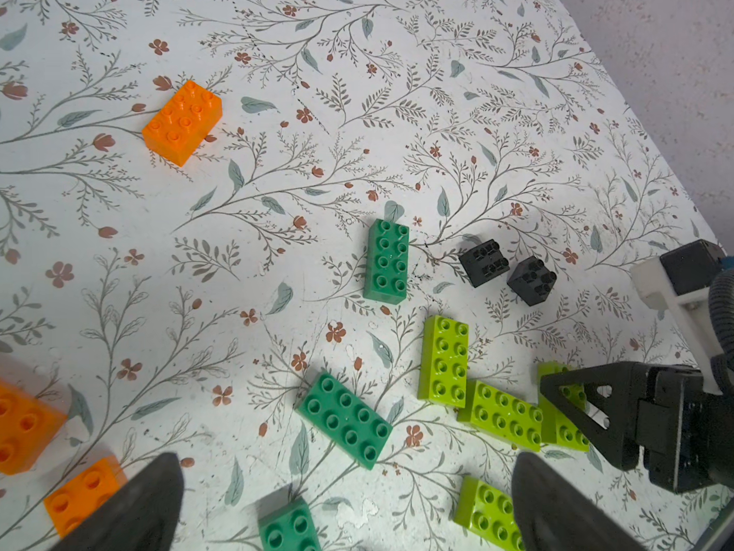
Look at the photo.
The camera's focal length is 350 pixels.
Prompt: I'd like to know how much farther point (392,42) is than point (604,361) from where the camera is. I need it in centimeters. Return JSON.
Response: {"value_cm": 5.6}

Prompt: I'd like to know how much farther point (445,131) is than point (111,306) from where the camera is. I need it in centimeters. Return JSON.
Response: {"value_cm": 15.5}

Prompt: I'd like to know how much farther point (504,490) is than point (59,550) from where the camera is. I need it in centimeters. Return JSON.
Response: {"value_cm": 22.0}

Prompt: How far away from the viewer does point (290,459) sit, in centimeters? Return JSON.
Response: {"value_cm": 24.0}

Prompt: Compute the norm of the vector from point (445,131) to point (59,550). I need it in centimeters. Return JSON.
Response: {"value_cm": 41.0}

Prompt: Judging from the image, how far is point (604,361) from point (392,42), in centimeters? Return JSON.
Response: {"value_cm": 40.1}

